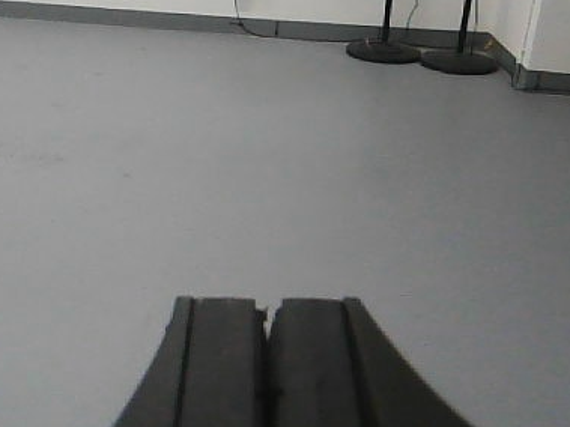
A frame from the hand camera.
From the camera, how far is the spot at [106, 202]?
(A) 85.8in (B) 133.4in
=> (A)
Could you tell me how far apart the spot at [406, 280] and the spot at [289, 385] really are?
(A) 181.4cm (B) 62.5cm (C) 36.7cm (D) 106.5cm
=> (A)
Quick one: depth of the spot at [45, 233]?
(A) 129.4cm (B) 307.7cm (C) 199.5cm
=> (C)
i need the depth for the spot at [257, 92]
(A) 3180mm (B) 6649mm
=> (A)
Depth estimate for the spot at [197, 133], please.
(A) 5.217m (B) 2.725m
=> (B)
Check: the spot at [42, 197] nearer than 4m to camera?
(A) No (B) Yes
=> (B)
